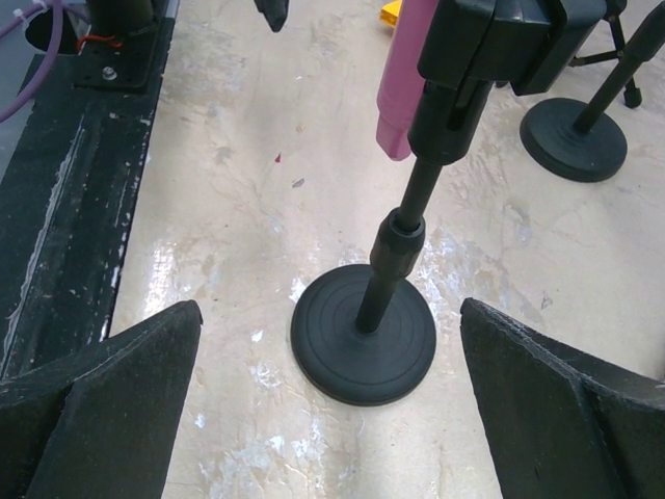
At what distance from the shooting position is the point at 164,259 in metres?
0.364

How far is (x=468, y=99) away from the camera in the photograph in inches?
5.39

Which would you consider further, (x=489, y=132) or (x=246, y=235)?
(x=489, y=132)

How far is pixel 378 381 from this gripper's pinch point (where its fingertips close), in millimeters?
183

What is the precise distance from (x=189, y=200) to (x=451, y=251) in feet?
0.766

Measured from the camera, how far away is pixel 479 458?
307 millimetres

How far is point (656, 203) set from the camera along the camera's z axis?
0.447 metres

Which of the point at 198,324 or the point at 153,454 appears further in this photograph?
the point at 198,324

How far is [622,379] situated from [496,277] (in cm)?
31.4

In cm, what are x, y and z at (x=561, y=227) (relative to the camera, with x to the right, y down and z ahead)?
(21.4, -2.1, 42.0)

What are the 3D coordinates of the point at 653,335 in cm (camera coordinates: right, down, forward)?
(26.6, 7.1, 37.0)

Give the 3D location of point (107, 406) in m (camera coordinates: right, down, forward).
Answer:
(-0.043, 0.030, 0.085)

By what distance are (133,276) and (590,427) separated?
0.340m

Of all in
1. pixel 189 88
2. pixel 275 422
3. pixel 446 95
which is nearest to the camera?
pixel 446 95

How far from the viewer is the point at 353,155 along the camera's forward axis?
442 millimetres

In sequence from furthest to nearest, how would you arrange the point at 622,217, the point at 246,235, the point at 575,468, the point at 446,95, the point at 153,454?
the point at 622,217 → the point at 246,235 → the point at 446,95 → the point at 153,454 → the point at 575,468

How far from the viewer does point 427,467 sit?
30.1cm

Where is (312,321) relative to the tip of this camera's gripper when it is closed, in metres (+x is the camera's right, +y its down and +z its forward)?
(-0.013, 0.026, 0.188)

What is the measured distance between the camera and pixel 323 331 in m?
0.332

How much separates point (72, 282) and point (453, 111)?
0.317 metres

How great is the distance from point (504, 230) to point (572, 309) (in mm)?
88

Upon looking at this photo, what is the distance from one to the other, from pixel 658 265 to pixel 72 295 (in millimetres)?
499

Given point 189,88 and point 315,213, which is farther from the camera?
point 189,88

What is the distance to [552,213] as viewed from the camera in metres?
0.428

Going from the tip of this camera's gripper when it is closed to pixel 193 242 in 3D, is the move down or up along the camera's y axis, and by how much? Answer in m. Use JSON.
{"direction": "up", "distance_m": 0.034}

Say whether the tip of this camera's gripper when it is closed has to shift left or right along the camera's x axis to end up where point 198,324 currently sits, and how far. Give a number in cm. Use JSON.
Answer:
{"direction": "left", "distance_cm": 4.3}

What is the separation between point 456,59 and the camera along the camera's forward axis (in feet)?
0.379
